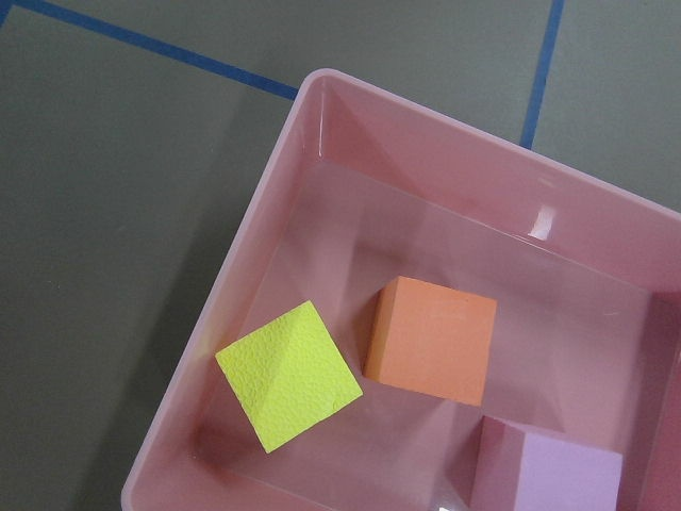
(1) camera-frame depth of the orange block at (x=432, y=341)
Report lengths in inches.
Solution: The depth is 11.2 in.
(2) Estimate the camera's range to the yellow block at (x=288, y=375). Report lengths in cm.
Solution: Looks like 27.4 cm.
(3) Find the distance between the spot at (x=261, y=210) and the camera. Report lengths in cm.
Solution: It's about 26.2 cm away.
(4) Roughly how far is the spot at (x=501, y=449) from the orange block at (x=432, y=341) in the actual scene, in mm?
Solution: 87 mm or so.
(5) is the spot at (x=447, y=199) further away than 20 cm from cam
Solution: Yes
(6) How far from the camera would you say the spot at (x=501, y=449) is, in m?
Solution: The depth is 0.306 m.
